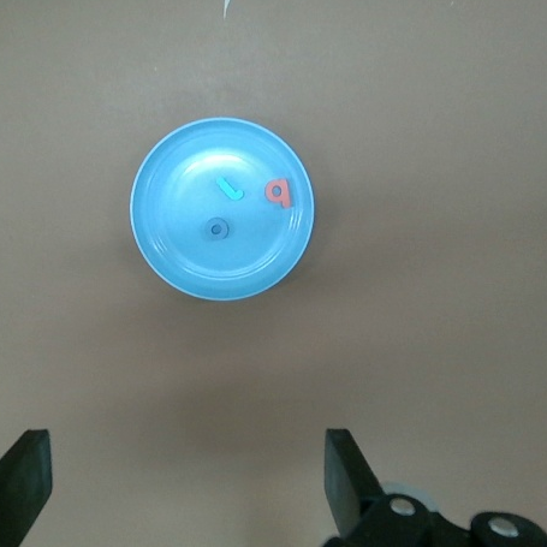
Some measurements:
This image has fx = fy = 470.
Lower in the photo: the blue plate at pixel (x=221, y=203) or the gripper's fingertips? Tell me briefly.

The gripper's fingertips are lower in the photo.

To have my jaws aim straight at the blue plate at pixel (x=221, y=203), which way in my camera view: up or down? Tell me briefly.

Move the hand up.

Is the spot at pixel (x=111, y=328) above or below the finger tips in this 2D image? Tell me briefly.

In the 2D image, the spot at pixel (x=111, y=328) is above the finger tips.

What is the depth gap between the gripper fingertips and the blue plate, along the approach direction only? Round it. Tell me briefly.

Roughly 14in ahead of the tips.

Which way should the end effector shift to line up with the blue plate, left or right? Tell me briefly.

My answer: right.

